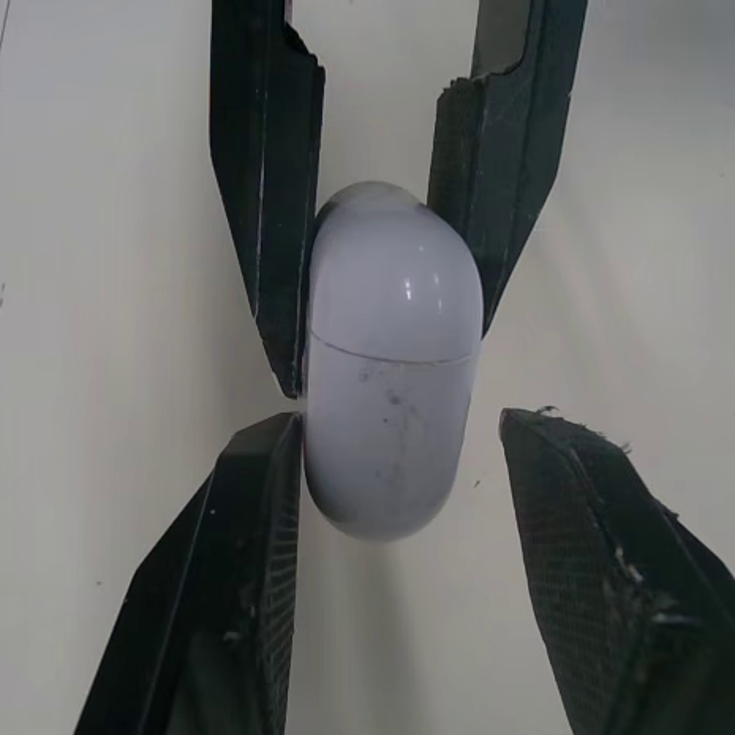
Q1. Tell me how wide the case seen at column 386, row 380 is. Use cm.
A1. Approx. 2.2 centimetres.

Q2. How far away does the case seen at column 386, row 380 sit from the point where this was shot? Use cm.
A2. Approx. 7.5 centimetres.

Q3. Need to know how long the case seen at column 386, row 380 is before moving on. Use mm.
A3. Approx. 49 millimetres.

